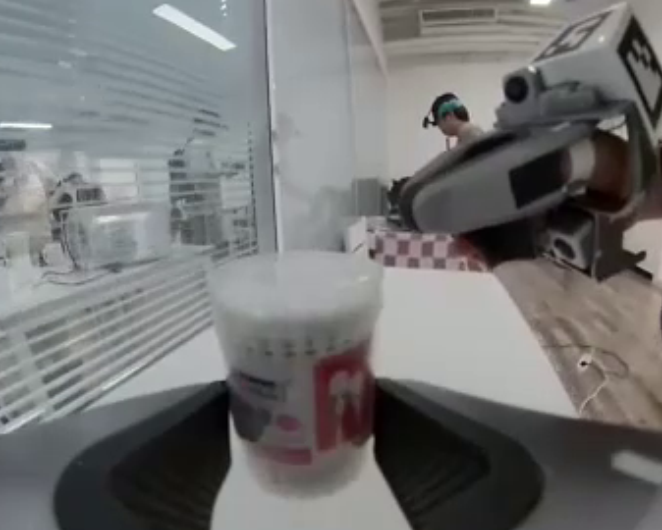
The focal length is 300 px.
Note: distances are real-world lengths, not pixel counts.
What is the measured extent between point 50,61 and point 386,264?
1472mm

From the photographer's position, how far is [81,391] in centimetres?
29.9

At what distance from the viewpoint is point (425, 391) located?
0.08 metres

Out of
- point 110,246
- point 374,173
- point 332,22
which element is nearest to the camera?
point 110,246

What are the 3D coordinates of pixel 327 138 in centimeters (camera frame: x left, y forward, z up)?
(0.8, 113.6, 51.3)

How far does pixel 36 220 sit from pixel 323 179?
0.96 metres

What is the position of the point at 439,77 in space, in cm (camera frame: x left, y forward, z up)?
(-139.6, 320.5, 228.2)

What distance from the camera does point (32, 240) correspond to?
24.1cm

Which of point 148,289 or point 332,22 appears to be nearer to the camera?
point 148,289

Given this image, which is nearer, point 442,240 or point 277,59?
point 277,59

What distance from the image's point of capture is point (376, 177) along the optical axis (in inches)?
94.23

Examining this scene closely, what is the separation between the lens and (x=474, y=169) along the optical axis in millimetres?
122

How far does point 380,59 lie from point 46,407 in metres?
3.41

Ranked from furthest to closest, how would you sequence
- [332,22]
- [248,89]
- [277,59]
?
1. [332,22]
2. [277,59]
3. [248,89]

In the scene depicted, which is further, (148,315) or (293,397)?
(148,315)

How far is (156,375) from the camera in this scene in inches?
14.82

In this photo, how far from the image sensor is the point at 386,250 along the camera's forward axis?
4.950 feet

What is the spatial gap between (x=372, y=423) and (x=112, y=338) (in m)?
0.42

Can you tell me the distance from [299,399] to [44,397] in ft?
1.32

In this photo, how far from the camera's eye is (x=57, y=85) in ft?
0.77

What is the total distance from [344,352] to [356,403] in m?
0.02

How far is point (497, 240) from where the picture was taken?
18.6 centimetres

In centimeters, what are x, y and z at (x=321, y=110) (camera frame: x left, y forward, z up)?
(2.7, 106.1, 59.9)
